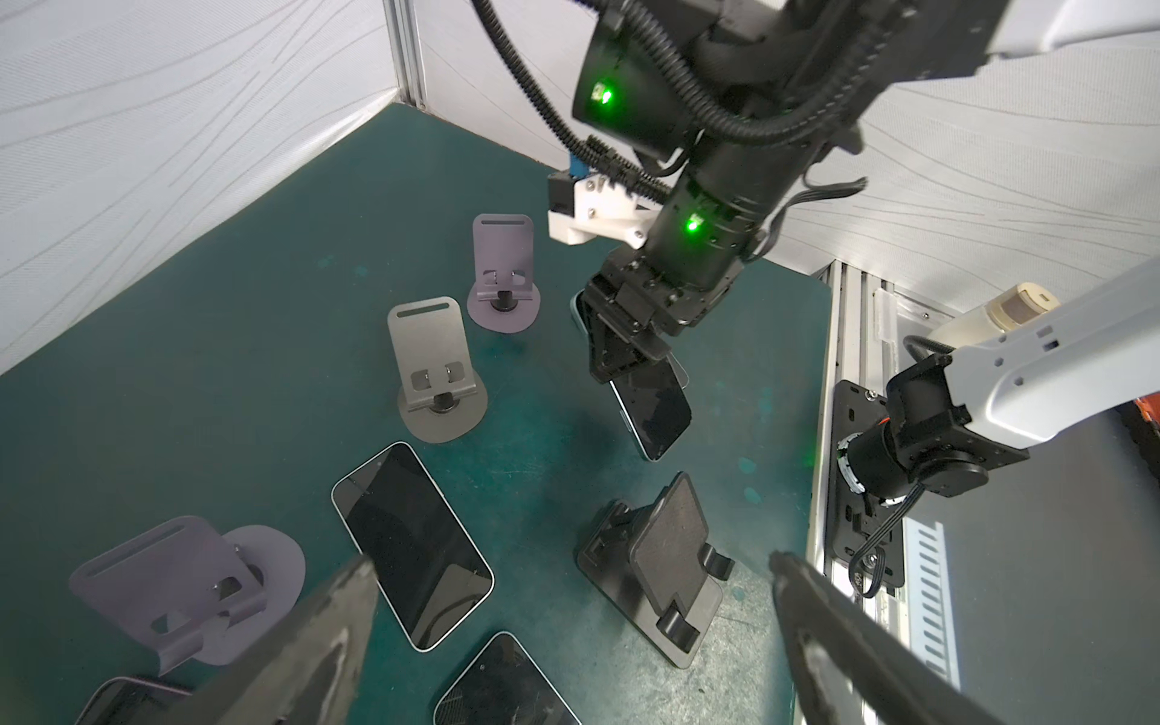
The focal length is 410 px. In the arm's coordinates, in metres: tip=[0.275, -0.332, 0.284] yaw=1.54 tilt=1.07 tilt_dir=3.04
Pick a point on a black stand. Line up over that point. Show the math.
Black stand: pixel (659, 565)
Where the gripper would land: (525, 626)
Error right in the picture ≈ 0.079 m
Error up in the picture ≈ 0.028 m
Picture right, in the arm's axes = (cos(yaw), sin(yaw)) = (cos(1.54), sin(1.54)) = (0.031, 1.000)
Picture up, in the arm's axes = (-sin(yaw), cos(yaw)) = (-1.000, 0.031)
Move = error right * picture right + error up * picture up = 0.079 * (0.031, 1.000) + 0.028 * (-1.000, 0.031) = (-0.026, 0.080) m
Goal = tip + move = (0.275, -0.332) + (-0.026, 0.080) = (0.249, -0.252) m
Length of the move = sqrt((-0.026)^2 + 0.080^2) = 0.084 m
Lined up before the move (within 0.02 m)? 0.084 >= 0.02, so no
